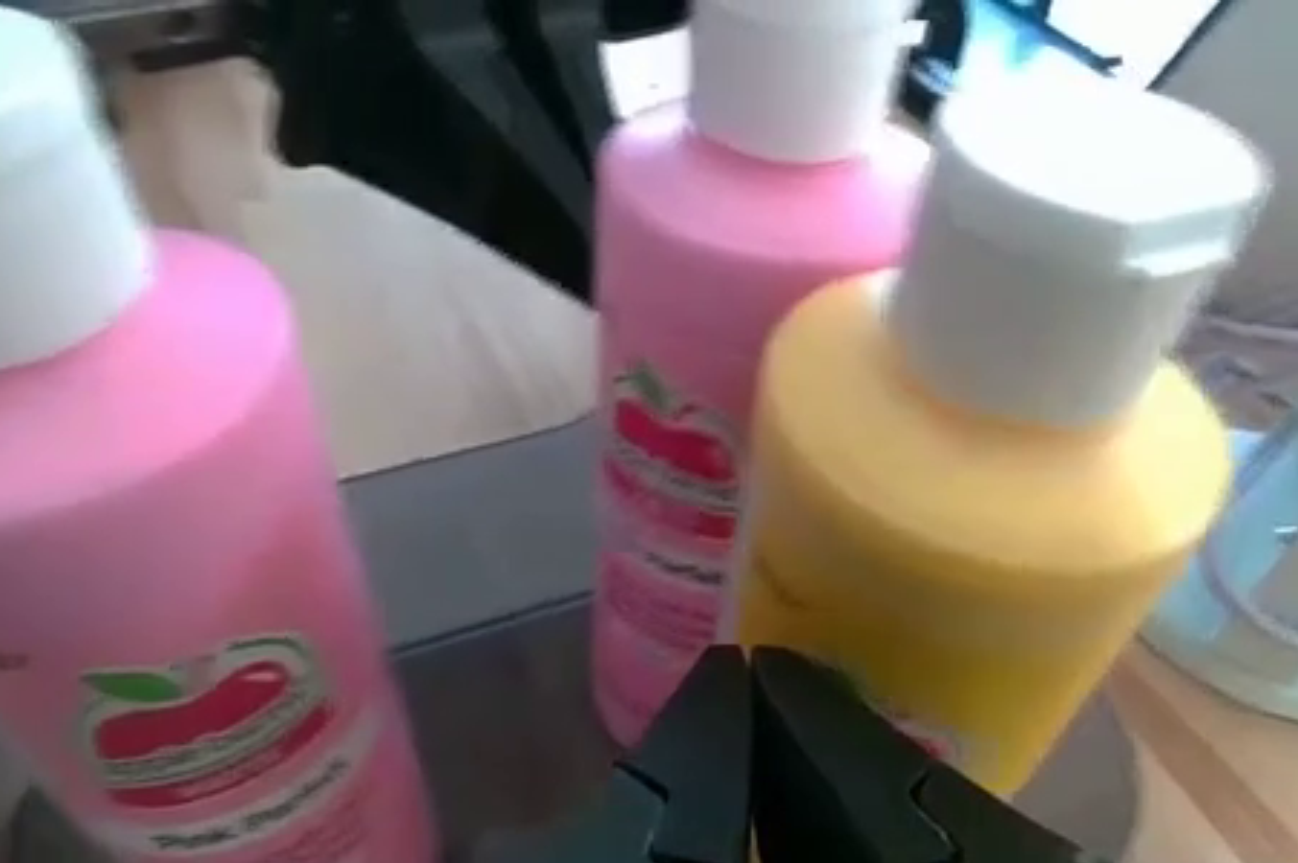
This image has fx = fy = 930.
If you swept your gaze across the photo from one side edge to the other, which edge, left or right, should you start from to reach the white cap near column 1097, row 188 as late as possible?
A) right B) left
B) left
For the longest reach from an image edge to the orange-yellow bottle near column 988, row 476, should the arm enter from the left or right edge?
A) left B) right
A) left
